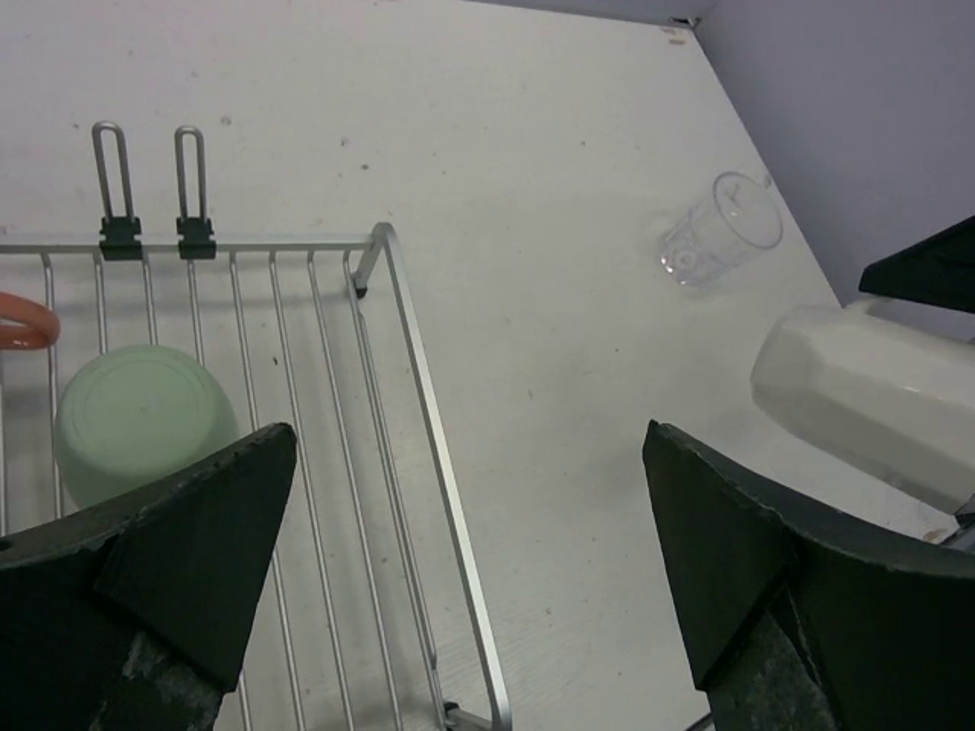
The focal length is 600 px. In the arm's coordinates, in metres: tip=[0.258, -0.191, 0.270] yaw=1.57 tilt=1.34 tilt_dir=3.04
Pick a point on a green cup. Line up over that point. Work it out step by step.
Green cup: at (145, 419)
Where the gripper would land: (307, 590)
Gap right in the image ≈ -0.087 m
Gap up in the image ≈ 0.039 m
Image right, in the arm's axes = (cos(yaw), sin(yaw)) = (cos(1.57), sin(1.57)) = (0.001, 1.000)
Image up, in the arm's axes = (-sin(yaw), cos(yaw)) = (-1.000, 0.001)
Move = gap right × image right + gap up × image up = -0.087 × (0.001, 1.000) + 0.039 × (-1.000, 0.001) = (-0.039, -0.087) m
Target = tip + move = (0.258, -0.191) + (-0.039, -0.087) = (0.219, -0.278) m
Length of the move = √((-0.039)² + (-0.087)²) = 0.095 m
Already lined up (within 0.02 m)? 0.095 ≥ 0.02, so no
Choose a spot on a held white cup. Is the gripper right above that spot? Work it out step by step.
Held white cup: at (876, 396)
Where the gripper would land: (307, 590)
Gap right in the image ≈ 0.214 m
Gap up in the image ≈ 0.068 m
Image right, in the arm's axes = (cos(yaw), sin(yaw)) = (cos(1.57), sin(1.57)) = (0.001, 1.000)
Image up, in the arm's axes = (-sin(yaw), cos(yaw)) = (-1.000, 0.001)
Move = gap right × image right + gap up × image up = 0.214 × (0.001, 1.000) + 0.068 × (-1.000, 0.001) = (-0.068, 0.214) m
Target = tip + move = (0.258, -0.191) + (-0.068, 0.214) = (0.190, 0.023) m
Length of the move = √((-0.068)² + 0.214²) = 0.225 m
Lined up (within 0.02 m)? 0.225 ≥ 0.02, so no
